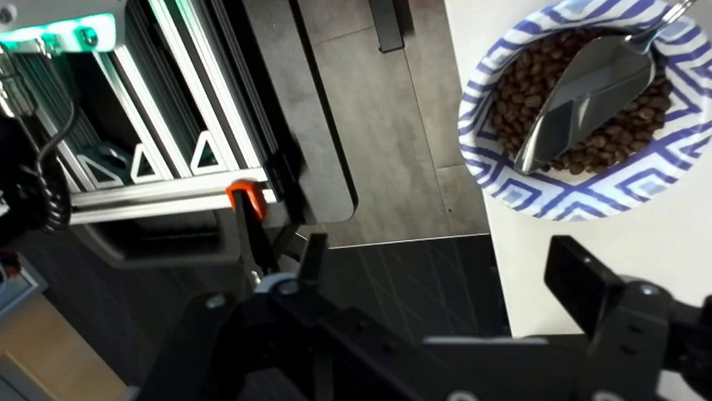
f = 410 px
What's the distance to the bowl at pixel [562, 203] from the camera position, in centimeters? 29.8 centimeters
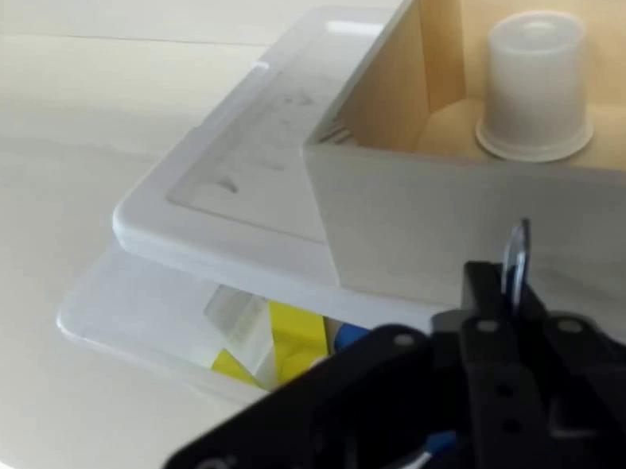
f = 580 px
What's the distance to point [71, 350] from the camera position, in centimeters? 39.8 centimeters
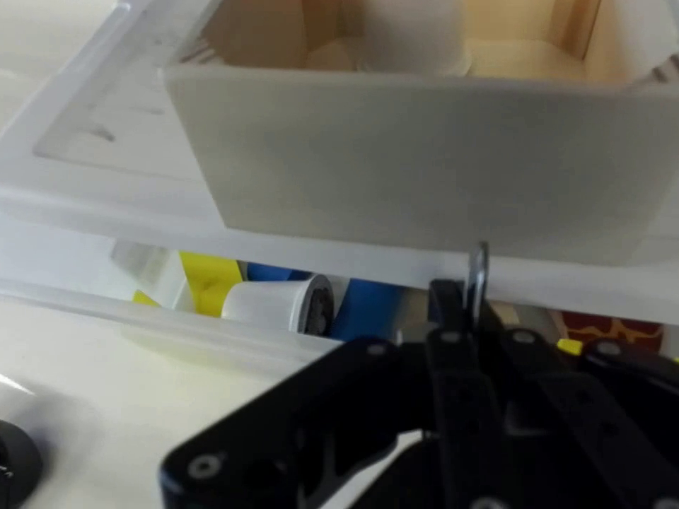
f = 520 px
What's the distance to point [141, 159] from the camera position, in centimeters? 21.1 centimeters
